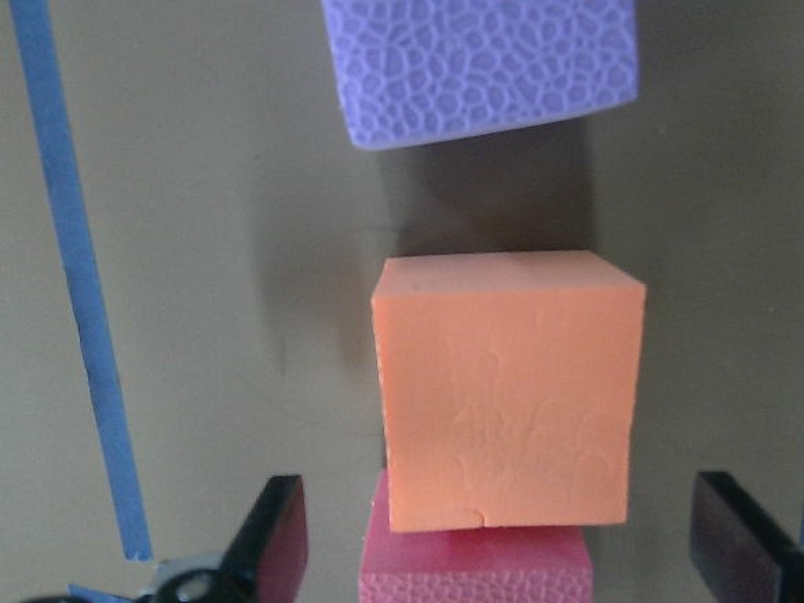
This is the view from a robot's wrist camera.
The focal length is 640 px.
**Question:** You're trying to reach the block at pixel x=430, y=69. Move left or right?
**Answer:** left

